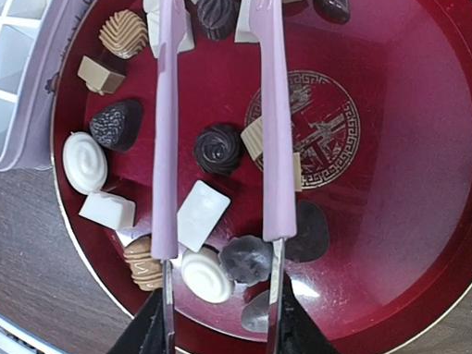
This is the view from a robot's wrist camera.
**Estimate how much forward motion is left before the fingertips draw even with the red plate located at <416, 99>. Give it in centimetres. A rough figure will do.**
10 centimetres

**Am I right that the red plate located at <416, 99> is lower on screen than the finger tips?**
No

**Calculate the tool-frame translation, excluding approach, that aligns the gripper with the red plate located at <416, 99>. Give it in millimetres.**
Right: 125 millimetres, up: 38 millimetres

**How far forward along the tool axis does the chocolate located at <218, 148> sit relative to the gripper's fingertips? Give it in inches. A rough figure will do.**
3 inches

